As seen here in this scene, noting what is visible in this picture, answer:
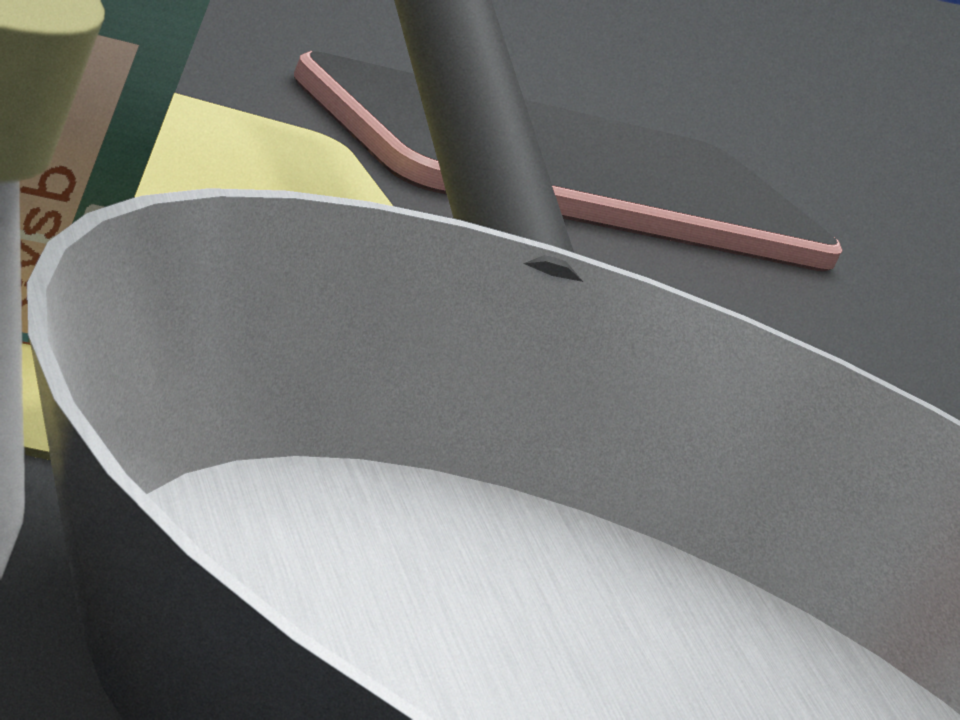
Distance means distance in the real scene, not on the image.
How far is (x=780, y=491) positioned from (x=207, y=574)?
0.217 metres

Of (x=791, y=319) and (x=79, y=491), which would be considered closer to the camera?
(x=79, y=491)

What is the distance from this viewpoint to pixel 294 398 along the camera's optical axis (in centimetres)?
54.9

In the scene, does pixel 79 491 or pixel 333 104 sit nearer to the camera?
pixel 79 491

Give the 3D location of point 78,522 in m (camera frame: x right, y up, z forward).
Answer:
(-0.058, -0.023, 0.430)

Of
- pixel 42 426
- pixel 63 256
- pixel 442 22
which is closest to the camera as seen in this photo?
pixel 63 256

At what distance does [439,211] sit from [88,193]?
0.209m

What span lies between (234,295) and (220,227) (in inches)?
0.50

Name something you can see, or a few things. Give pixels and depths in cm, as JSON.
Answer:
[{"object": "phone", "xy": [587, 168], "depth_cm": 80.8}]

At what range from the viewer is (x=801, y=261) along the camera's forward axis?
2.728 feet

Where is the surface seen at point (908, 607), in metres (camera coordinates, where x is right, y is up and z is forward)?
(0.082, -0.048, 0.574)

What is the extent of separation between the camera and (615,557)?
0.565 m

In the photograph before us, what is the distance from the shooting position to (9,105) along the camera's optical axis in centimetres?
23.1

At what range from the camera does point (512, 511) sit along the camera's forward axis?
22.29 inches

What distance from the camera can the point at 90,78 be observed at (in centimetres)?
53.7

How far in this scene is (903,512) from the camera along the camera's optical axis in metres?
0.581

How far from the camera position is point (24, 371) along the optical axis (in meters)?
0.546

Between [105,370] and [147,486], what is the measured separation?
0.085ft
